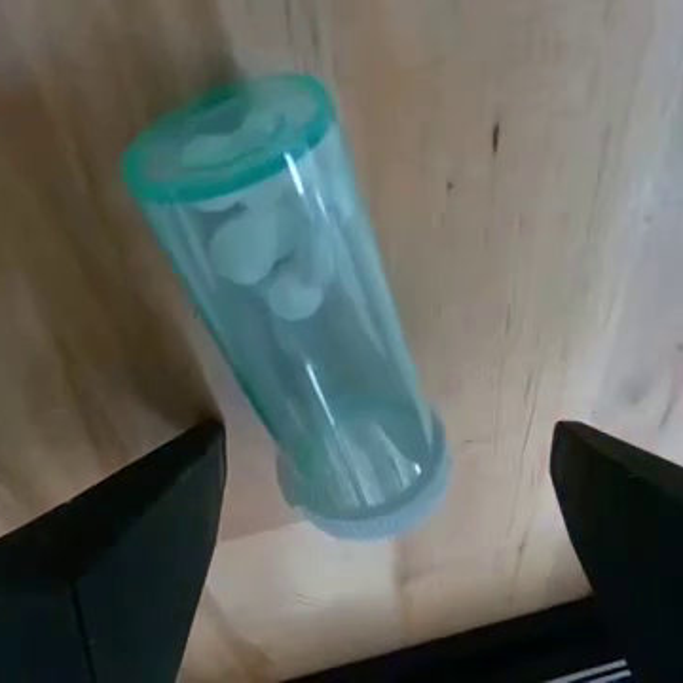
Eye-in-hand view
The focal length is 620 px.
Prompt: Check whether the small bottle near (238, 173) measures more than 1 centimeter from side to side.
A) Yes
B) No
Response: A

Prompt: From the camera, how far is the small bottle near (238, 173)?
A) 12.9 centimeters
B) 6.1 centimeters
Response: B

